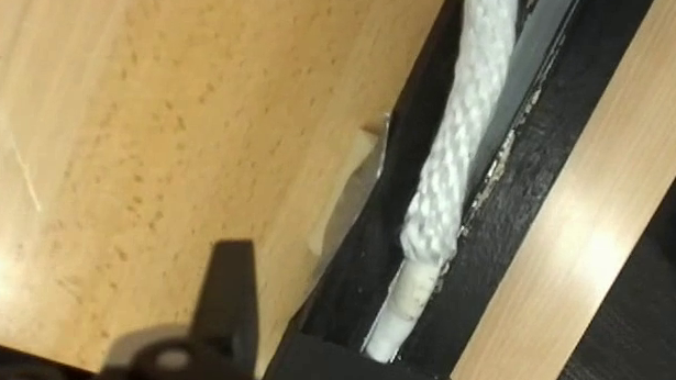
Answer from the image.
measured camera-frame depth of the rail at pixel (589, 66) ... 29 cm
